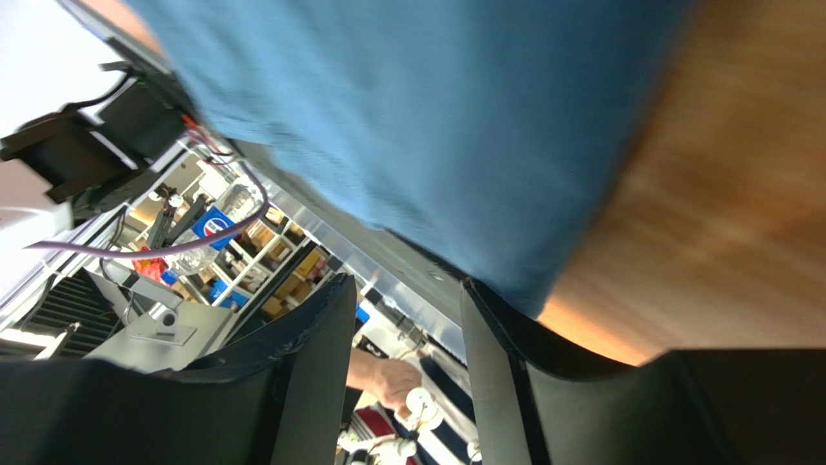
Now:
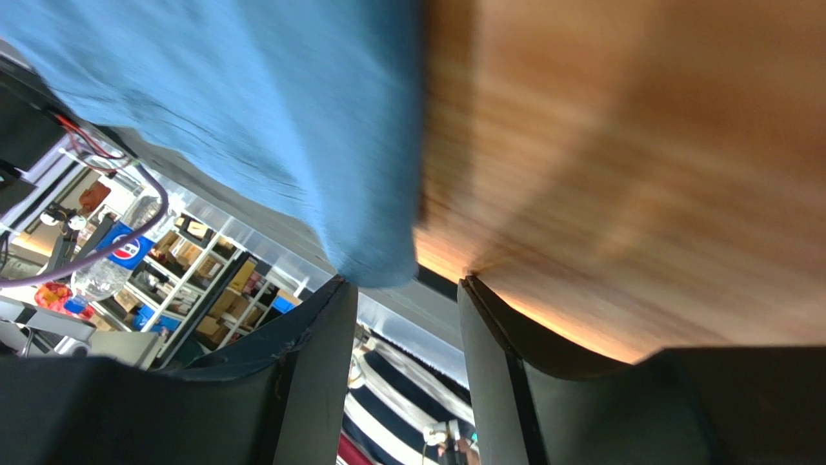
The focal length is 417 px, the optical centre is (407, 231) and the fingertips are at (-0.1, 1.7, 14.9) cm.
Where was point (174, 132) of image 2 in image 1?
[307, 161]
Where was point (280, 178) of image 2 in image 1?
[411, 213]
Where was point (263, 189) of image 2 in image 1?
[389, 218]
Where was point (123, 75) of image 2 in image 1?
[275, 113]
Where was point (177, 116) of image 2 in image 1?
[315, 151]
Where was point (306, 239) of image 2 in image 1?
[383, 247]
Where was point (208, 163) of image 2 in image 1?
[335, 191]
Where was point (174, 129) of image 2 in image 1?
[308, 159]
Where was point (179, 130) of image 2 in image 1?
[312, 161]
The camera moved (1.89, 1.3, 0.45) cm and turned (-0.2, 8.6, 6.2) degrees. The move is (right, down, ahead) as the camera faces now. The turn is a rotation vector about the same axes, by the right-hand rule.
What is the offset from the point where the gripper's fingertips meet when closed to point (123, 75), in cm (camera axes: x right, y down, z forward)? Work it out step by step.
Match in image 1: (275, 113)
Lens distortion: small
With the camera's turn undone = (275, 113) rotated by (0.2, -8.6, -6.2) degrees = (189, 123)
Disparity in x = 189 - 123 = 66 px
Pixels from centre = 189 - 407 = -218 px
Depth = (focal length * move right - pixels from centre * move ahead) / disparity = (417 * 1.89 - (-218) * 0.45) / 66 = (788.13 - (-98.1)) / 66 = 886.23 / 66 = 13.4 cm
Right of the camera ~ -9.3 cm
Down from the camera ~ -5.1 cm
Offset = (right, down, depth) - fingertips = (-9.3, -5.1, 13.4) - (-0.1, 1.7, 14.9) = (-9.2, -6.8, -1.5) cm
Is that point where the fingertips would close? no
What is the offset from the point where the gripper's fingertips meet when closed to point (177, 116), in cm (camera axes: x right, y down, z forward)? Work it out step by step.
Match in image 1: (315, 151)
Lens distortion: small
With the camera's turn undone = (315, 151) rotated by (0.2, -8.6, -6.2) degrees = (238, 160)
Disparity in x = 238 - 177 = 61 px
Pixels from centre = 238 - 407 = -169 px
Depth = (focal length * move right - pixels from centre * move ahead) / disparity = (417 * 1.89 - (-169) * 0.45) / 61 = (788.13 - (-76.05)) / 61 = 864.18 / 61 = 14.2 cm
Right of the camera = (x - centre x) * depth / focal length = (177 - 407) * 14.2 / 417 = -7.8 cm
Down from the camera = (y - centre y) * depth / focal length = (116 - 231) * 14.2 / 417 = -3.9 cm
Offset = (right, down, depth) - fingertips = (-7.8, -3.9, 14.2) - (-0.1, 1.7, 14.9) = (-7.7, -5.6, -0.7) cm
Is that point where the fingertips would close? no
